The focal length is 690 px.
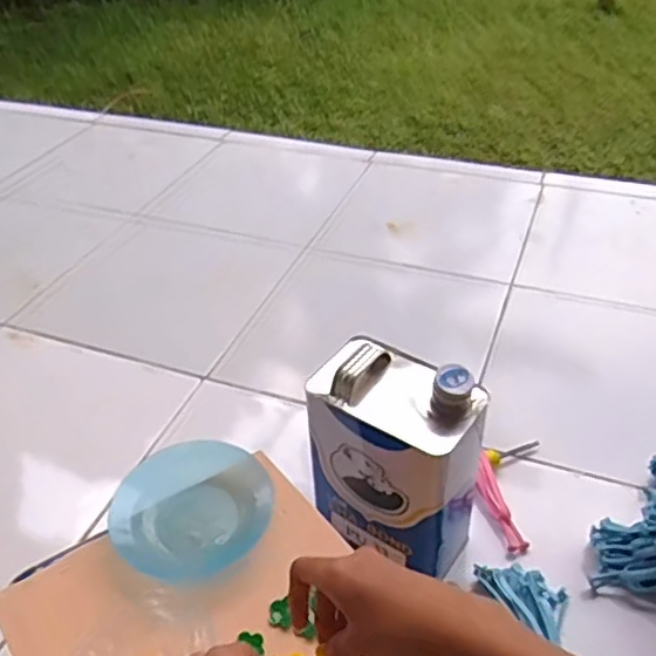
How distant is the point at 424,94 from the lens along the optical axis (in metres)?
2.362

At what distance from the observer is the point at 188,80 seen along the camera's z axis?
245.9cm

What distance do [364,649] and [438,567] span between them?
40.7cm

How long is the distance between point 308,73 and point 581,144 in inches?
40.00

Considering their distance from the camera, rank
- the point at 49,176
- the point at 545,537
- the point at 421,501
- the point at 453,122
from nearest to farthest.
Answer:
1. the point at 421,501
2. the point at 545,537
3. the point at 49,176
4. the point at 453,122

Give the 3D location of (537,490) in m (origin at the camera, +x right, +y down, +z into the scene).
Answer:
(0.300, 0.232, 0.988)

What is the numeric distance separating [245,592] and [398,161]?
1.257 m

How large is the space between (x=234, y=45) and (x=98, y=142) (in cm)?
129.5

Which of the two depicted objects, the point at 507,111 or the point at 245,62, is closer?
the point at 507,111

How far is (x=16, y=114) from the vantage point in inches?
75.40

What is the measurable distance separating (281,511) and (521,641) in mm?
258

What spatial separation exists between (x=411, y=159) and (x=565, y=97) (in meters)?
1.013

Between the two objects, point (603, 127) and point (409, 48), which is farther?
point (409, 48)

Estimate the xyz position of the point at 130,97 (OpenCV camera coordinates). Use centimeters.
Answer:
(-68.3, -79.6, 238.6)

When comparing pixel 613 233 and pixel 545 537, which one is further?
pixel 613 233

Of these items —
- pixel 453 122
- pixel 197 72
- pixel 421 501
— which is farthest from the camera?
pixel 197 72

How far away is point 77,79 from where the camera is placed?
2.501m

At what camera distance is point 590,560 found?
0.803 m

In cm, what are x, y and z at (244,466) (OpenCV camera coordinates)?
(-7.1, 11.8, 58.5)

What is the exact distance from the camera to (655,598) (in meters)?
0.734

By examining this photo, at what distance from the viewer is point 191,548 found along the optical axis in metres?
0.551

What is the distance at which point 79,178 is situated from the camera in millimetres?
1624

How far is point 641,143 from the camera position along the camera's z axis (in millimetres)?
2093
